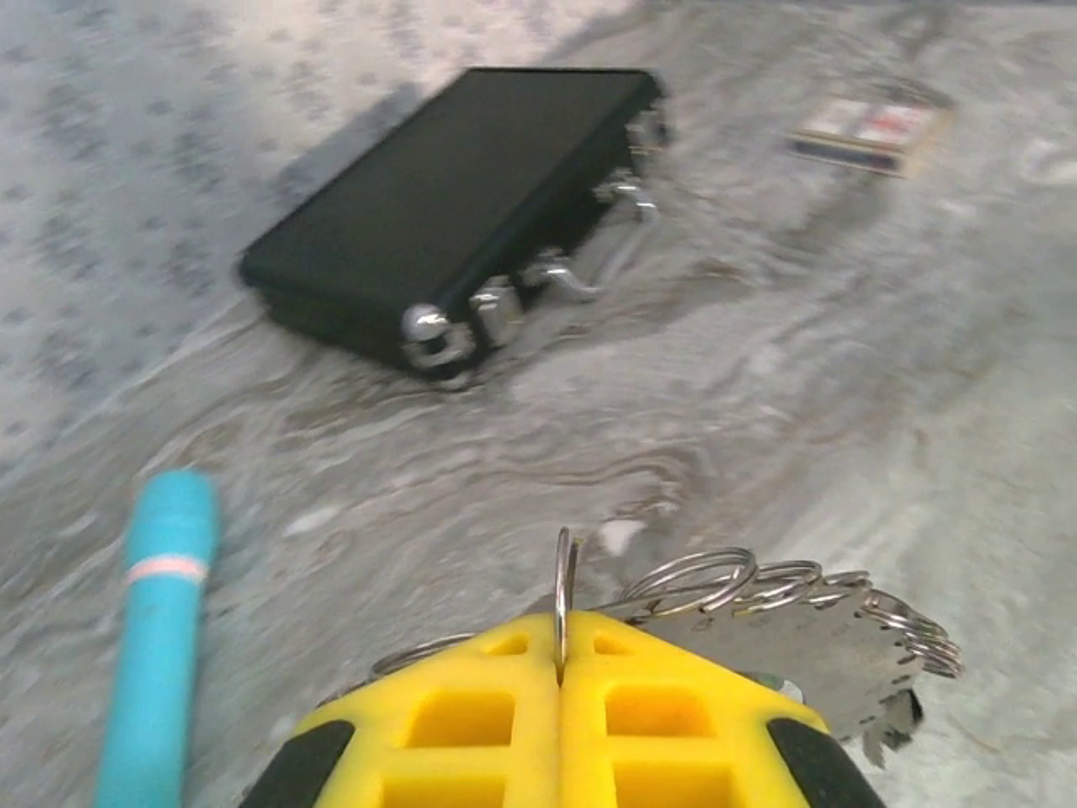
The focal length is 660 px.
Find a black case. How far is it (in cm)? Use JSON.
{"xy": [413, 265], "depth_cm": 40.2}
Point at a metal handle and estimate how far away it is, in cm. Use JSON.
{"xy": [556, 270], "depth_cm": 42.6}
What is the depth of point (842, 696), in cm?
13.9
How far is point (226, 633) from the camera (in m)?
0.34
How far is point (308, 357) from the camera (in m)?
0.48
